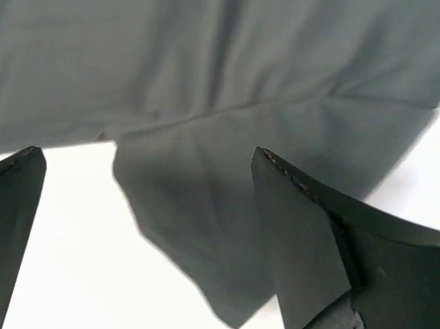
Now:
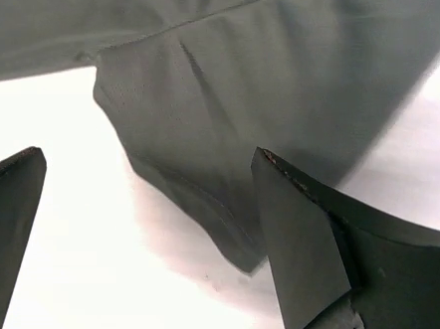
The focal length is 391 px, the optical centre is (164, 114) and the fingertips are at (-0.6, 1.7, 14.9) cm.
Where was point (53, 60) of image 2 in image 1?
[76, 138]
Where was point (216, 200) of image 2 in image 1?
[212, 263]
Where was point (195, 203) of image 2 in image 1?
[193, 265]
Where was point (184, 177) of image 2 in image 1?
[186, 242]
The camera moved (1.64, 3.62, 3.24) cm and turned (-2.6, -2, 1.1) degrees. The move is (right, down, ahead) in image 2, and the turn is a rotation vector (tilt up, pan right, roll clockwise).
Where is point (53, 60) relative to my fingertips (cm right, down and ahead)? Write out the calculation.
Same point in image 1: (76, 138)
Lens distortion: small
Without the rotation = (76, 138) rotated by (2.6, 2, -1.1) degrees = (91, 122)
Shift in y = 122 - 60 = 62 px
Pixels from centre = 122 - 114 = 8 px
Depth = (focal length * move down - pixels from centre * move ahead) / shift = (391 * 3.62 - 8 * 3.24) / 62 = (1415.42 - 25.92) / 62 = 1389.5 / 62 = 22.4 cm
Right of the camera = (x - centre x) * depth / focal length = (53 - 164) * 22.4 / 391 = -6.4 cm
Down from the camera = (y - centre y) * depth / focal length = (60 - 114) * 22.4 / 391 = -3.1 cm
Offset = (right, down, depth) - fingertips = (-6.4, -3.1, 22.4) - (-0.6, 1.7, 14.9) = (-5.8, -4.8, 7.5) cm
If I closed now, would that point be between the fingertips? no
